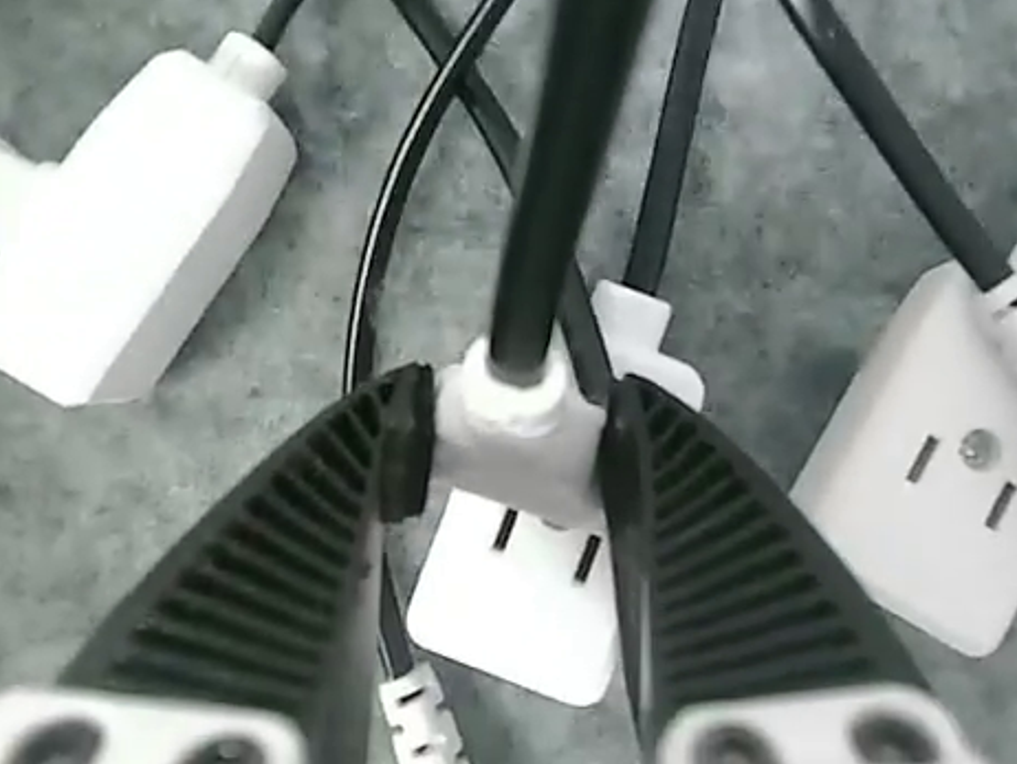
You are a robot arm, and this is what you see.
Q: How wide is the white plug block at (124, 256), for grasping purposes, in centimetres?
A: Best guess: 2.9 cm.
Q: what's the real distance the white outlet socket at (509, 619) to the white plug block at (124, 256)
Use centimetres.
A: Roughly 7.2 cm.
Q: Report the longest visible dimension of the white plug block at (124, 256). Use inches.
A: 2.3 in or so.
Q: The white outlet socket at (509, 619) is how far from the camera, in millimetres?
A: 139 mm or so.
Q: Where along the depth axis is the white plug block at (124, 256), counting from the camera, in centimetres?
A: 13.3 cm or so.
